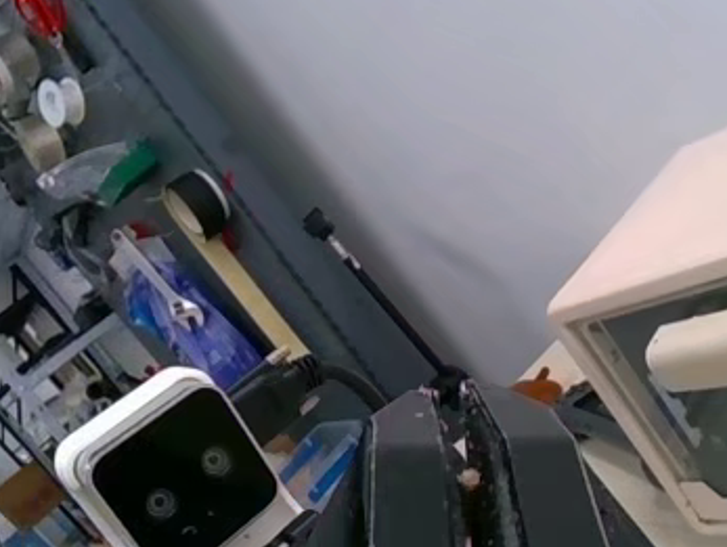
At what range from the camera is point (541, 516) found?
0.067 meters

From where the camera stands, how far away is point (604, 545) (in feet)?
0.214

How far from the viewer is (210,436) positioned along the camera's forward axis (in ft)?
0.767

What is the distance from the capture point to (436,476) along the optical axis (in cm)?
7.2

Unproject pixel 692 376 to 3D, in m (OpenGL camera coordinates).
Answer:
(0.141, -0.044, -0.344)

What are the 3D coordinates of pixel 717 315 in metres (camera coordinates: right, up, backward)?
(0.149, -0.017, -0.338)

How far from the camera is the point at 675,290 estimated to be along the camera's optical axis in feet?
1.223

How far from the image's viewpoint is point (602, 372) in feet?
1.465

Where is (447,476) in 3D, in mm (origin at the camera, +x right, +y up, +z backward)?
(8, -18, -73)

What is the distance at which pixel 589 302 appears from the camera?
41.9cm

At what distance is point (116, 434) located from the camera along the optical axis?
224mm

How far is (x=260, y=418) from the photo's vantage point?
0.824 ft
